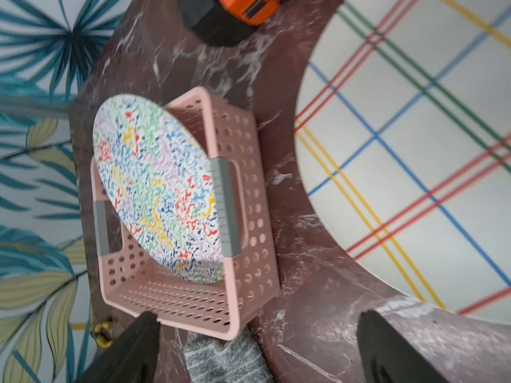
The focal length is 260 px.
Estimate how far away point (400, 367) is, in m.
0.07
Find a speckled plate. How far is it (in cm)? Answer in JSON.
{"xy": [153, 165], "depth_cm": 32.2}
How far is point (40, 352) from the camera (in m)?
0.62
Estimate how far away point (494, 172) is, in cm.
16.6
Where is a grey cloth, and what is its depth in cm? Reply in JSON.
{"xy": [226, 366], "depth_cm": 30.1}
